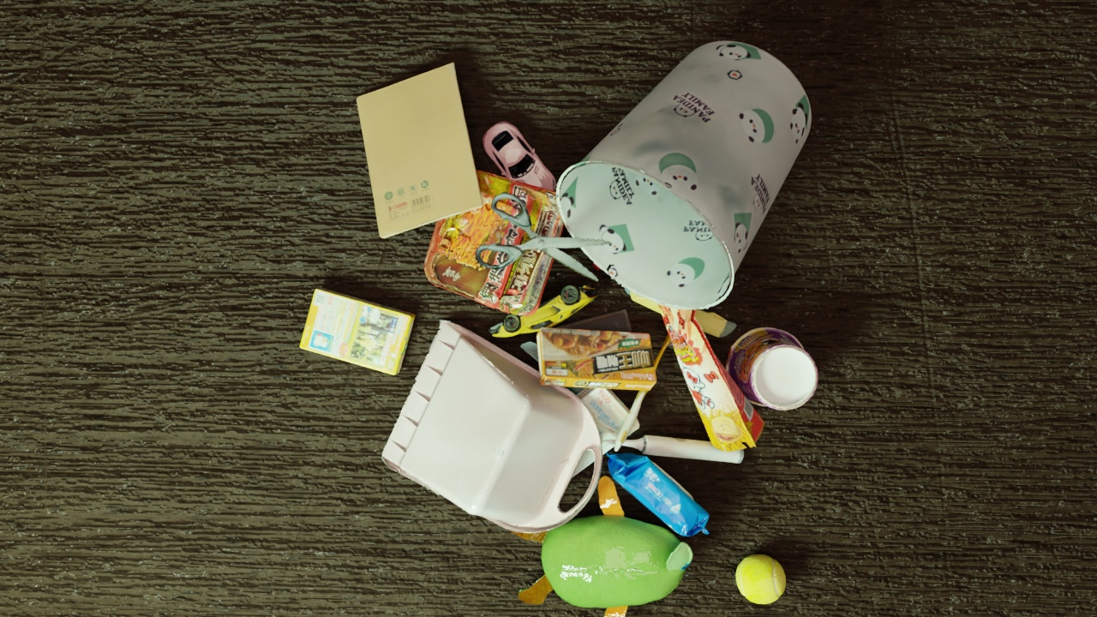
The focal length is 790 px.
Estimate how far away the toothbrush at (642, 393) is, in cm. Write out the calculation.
Opposite edges: (671, 338), (615, 452)
Physical size across the line of sight ~ 17.0 cm
Size in pixels = sqrt((671 - 615)**2 + (452 - 338)**2) = 127 px
Distance = focal length * physical size / size in pixels = 790 * 17.0 / 127 = 105.7 cm
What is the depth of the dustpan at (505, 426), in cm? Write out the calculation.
Opposite edges: (412, 386), (595, 491)
Physical size across the line of sight ~ 28.5 cm
Size in pixels = sqrt((595 - 412)**2 + (491 - 386)**2) = 211 px
Distance = focal length * physical size / size in pixels = 790 * 28.5 / 211 = 106.7 cm
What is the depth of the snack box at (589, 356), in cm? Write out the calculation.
Opposite edges: (538, 356), (653, 363)
Physical size across the line of sight ~ 15.1 cm
Size in pixels = sqrt((653 - 538)**2 + (363 - 356)**2) = 115 px
Distance = focal length * physical size / size in pixels = 790 * 15.1 / 115 = 103.7 cm
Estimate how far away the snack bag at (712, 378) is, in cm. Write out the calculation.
Opposite edges: (661, 306), (750, 447)
Physical size across the line of sight ~ 21.8 cm
Size in pixels = sqrt((750 - 661)**2 + (447 - 306)**2) = 167 px
Distance = focal length * physical size / size in pixels = 790 * 21.8 / 167 = 103.1 cm
